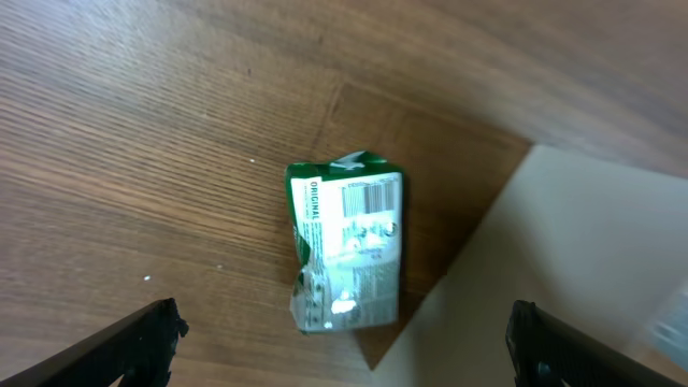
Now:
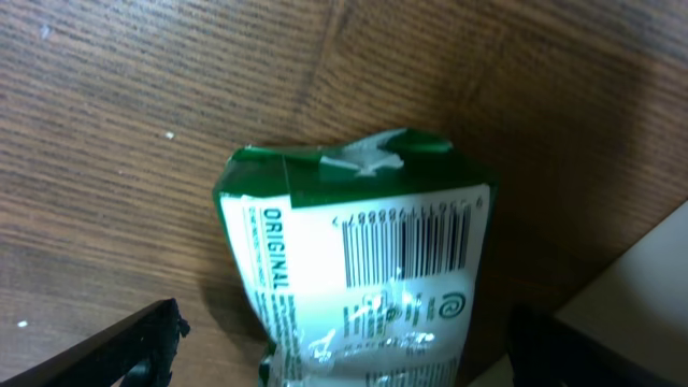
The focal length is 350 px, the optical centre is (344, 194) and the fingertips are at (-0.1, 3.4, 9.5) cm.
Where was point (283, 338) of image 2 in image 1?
[315, 246]
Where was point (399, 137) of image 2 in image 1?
[362, 155]
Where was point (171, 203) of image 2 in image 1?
[247, 196]
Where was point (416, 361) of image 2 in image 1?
[376, 261]
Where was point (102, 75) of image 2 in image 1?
[225, 133]
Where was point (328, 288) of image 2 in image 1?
[336, 217]
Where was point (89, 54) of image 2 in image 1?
[221, 124]
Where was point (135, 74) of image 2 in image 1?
[240, 132]
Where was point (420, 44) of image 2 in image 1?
[367, 118]
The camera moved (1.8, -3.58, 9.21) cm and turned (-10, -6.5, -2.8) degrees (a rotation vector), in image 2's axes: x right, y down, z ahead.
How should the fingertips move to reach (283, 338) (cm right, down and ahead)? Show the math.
Same point in image 1: (315, 246)
Lens distortion: small
With the camera's turn undone = (315, 246) rotated by (10, 6.5, 2.8) degrees = (354, 184)
Shift in y = 184 - 338 = -154 px
Pixels from centre = 184 - 194 = -10 px
Depth = (focal length * move down - pixels from centre * move ahead) / shift = (350 * (-3.58) - (-10) * 9.21) / (-154) = (-1253 - (-92.1)) / (-154) = -1160.9 / (-154) = 7.5 cm
Right of the camera = (x - centre x) * depth / focal length = (283 - 344) * 7.5 / 350 = -1.3 cm
Down from the camera = (y - centre y) * depth / focal length = (338 - 194) * 7.5 / 350 = 3.1 cm
Offset = (right, down, depth) - fingertips = (-1.3, 3.1, 7.5) - (-0.1, 3.4, 9.5) = (-1.2, -0.3, -2.0) cm
If I closed now, would that point be between the fingertips? maybe
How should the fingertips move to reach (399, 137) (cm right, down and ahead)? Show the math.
Same point in image 1: (362, 155)
Lens distortion: small
With the camera's turn undone = (362, 155) rotated by (10, 6.5, 2.8) degrees = (407, 92)
Shift in y = 92 - 137 = -45 px
Pixels from centre = 92 - 194 = -102 px
Depth = (focal length * move down - pixels from centre * move ahead) / shift = (350 * (-3.58) - (-102) * 9.21) / (-45) = (-1253 - (-939.42)) / (-45) = -313.58 / (-45) = 7.0 cm
Right of the camera = (x - centre x) * depth / focal length = (399 - 344) * 7.0 / 350 = 1.1 cm
Down from the camera = (y - centre y) * depth / focal length = (137 - 194) * 7.0 / 350 = -1.1 cm
Offset = (right, down, depth) - fingertips = (1.1, -1.1, 7.0) - (-0.1, 3.4, 9.5) = (1.2, -4.5, -2.5) cm
If I closed now, would that point be between the fingertips? no
